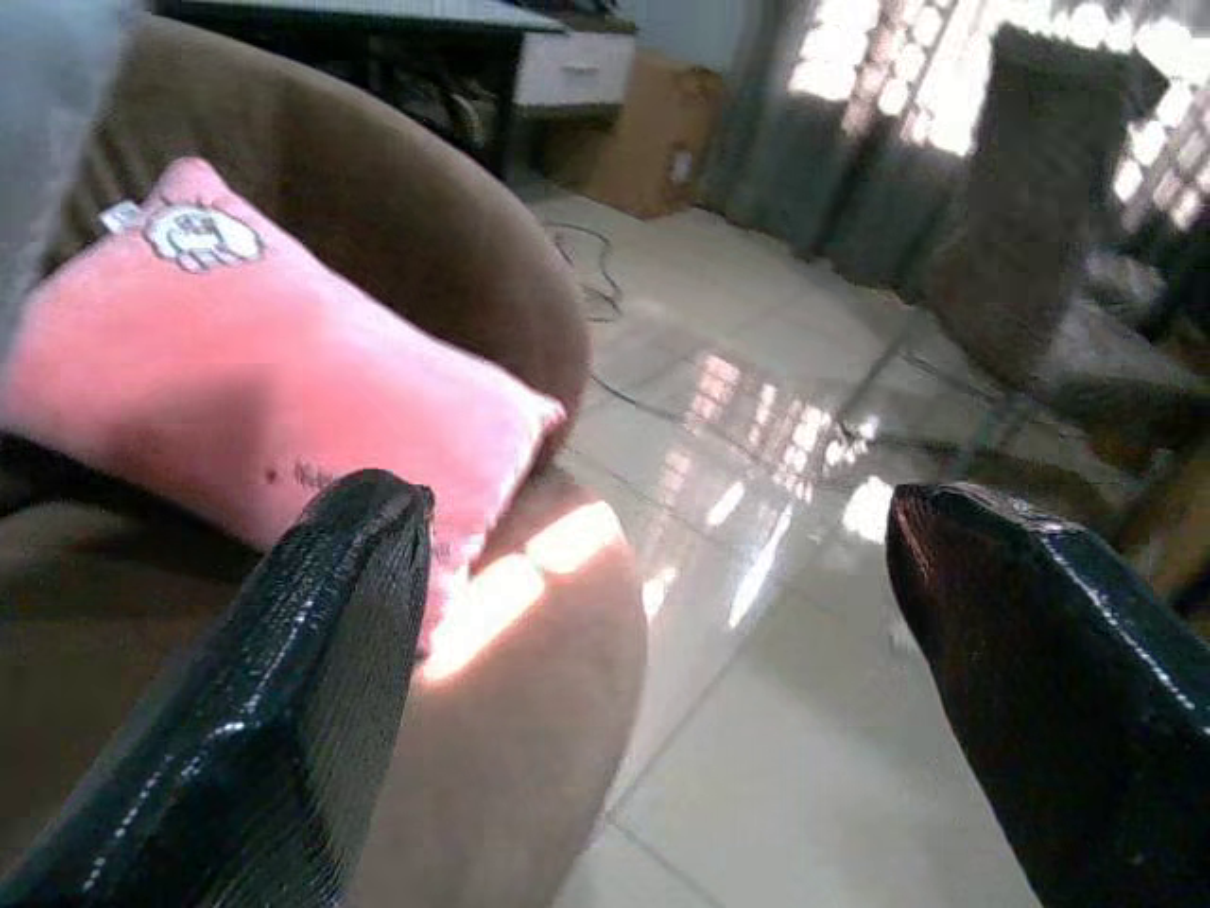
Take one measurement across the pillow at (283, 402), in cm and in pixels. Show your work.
True size ~ 34.7 cm
Edges: (63, 268), (489, 528)
Size in pixels = sqrt((489 - 63)**2 + (528 - 268)**2) = 499 px
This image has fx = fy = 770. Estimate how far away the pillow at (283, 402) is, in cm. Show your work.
Depth = focal length * true size / size in pixels = 770 * 34.7 / 499 = 53.5 cm
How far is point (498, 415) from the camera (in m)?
0.61
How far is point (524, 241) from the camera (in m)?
0.73
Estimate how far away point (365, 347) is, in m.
0.57
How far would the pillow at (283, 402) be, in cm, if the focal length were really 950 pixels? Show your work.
Depth = focal length * true size / size in pixels = 950 * 34.7 / 499 = 66.1 cm
